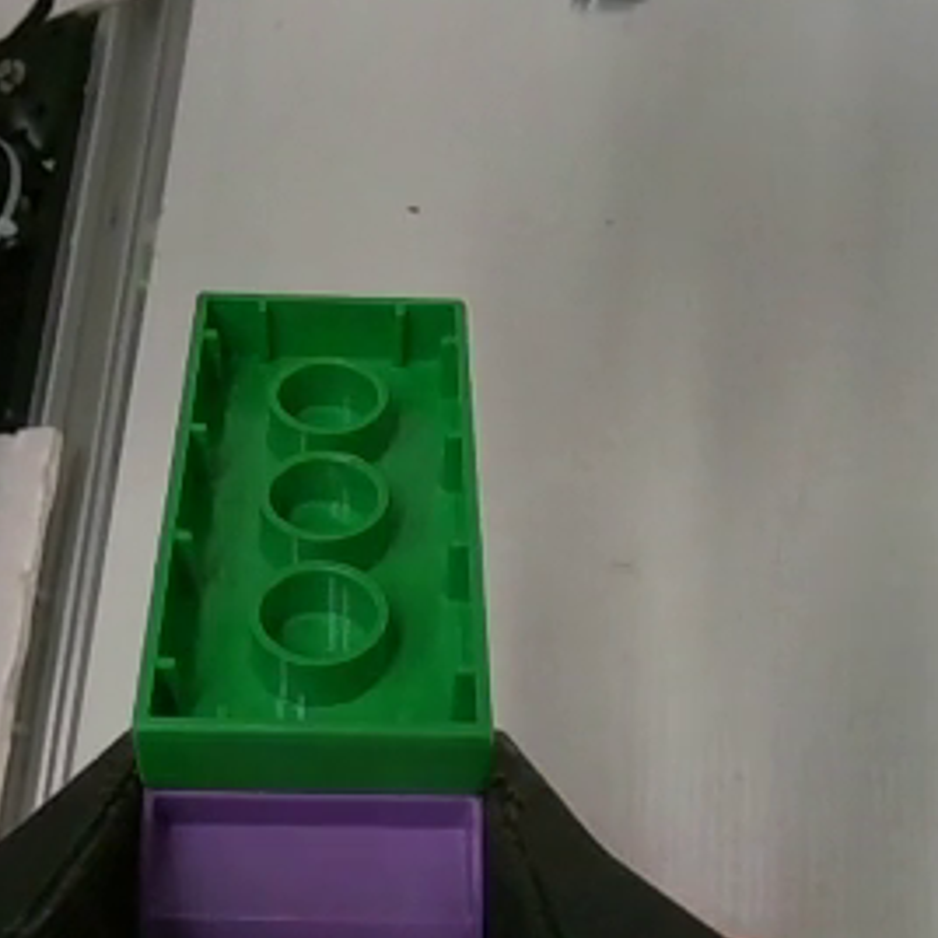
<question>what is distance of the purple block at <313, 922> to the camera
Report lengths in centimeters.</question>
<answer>The purple block at <313, 922> sits about 12.3 cm away.</answer>
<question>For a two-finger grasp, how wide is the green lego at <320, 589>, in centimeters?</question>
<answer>About 3.2 cm, judging by the image.</answer>
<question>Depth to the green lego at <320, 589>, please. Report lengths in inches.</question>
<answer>Maybe 5.5 in.</answer>
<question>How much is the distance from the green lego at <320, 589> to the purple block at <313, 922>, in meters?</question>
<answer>~0.035 m</answer>
